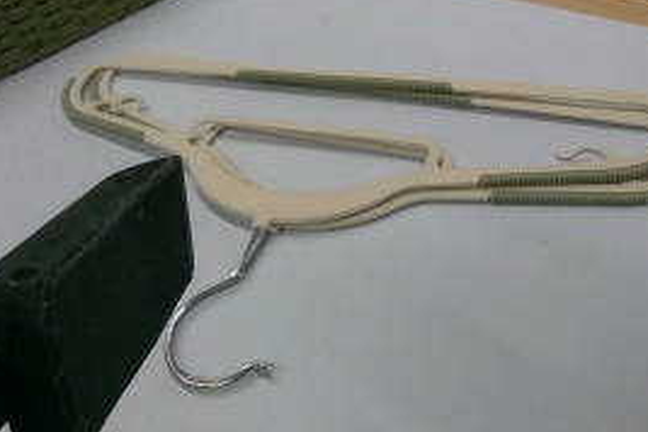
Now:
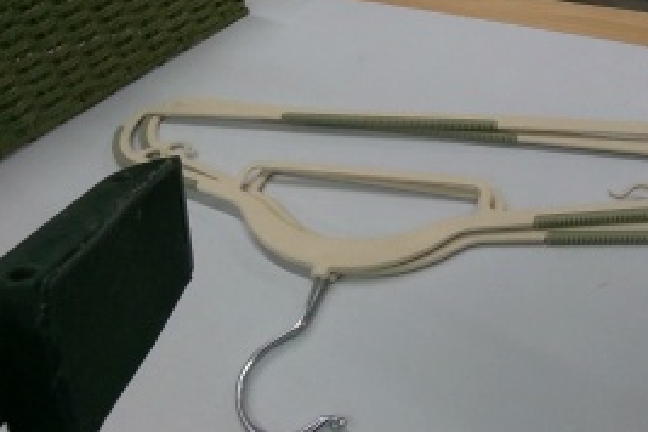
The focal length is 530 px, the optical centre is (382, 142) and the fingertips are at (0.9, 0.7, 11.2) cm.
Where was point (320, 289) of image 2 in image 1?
[260, 241]
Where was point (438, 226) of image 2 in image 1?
[383, 183]
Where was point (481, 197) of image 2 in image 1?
[429, 156]
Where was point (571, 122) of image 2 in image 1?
[525, 87]
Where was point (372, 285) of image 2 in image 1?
[313, 238]
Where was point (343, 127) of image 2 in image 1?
[298, 86]
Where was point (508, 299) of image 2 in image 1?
[447, 255]
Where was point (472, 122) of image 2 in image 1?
[427, 84]
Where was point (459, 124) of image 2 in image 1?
[415, 86]
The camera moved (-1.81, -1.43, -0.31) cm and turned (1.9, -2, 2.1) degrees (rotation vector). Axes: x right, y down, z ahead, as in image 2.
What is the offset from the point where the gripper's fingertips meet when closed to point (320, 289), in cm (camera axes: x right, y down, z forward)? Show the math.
In image 1: (260, 241)
Lens distortion: small
With the camera's turn undone = (260, 241) rotated by (-1.9, 2, -2.1) degrees = (283, 263)
Parallax in x = 283 - 320 = -37 px
Pixels from centre = 283 - 382 = -99 px
Depth = (focal length · move right - pixels from centre · move ahead) / parallax = (530 · (-1.81) - (-99) · (-0.31)) / (-37) = (-959.3 - 30.69) / (-37) = -989.99 / (-37) = 26.8 cm
Right of the camera = (x - centre x) · depth / focal length = (320 - 382) · 26.8 / 530 = -3.1 cm
Down from the camera = (y - centre y) · depth / focal length = (289 - 142) · 26.8 / 530 = 7.4 cm
Offset = (right, down, depth) - fingertips = (-3.1, 7.4, 26.8) - (0.9, 0.7, 11.2) = (-4.0, 6.7, 15.6) cm
Would the fingertips close on that exact spot? no
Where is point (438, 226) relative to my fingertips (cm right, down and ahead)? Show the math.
In image 1: (383, 183)
Lens distortion: small
With the camera's turn undone = (383, 183) rotated by (-1.9, 2, -2.1) degrees = (403, 200)
Parallax in x = 403 - 438 = -35 px
Pixels from centre = 403 - 382 = 21 px
Depth = (focal length · move right - pixels from centre · move ahead) / parallax = (530 · (-1.81) - 21 · (-0.31)) / (-35) = (-959.3 - (-6.51)) / (-35) = -952.79 / (-35) = 27.2 cm
Right of the camera = (x - centre x) · depth / focal length = (438 - 382) · 27.2 / 530 = 2.9 cm
Down from the camera = (y - centre y) · depth / focal length = (226 - 142) · 27.2 / 530 = 4.3 cm
Offset = (right, down, depth) - fingertips = (2.9, 4.3, 27.2) - (0.9, 0.7, 11.2) = (2.0, 3.6, 16.0) cm
Would the fingertips close on that exact spot? no
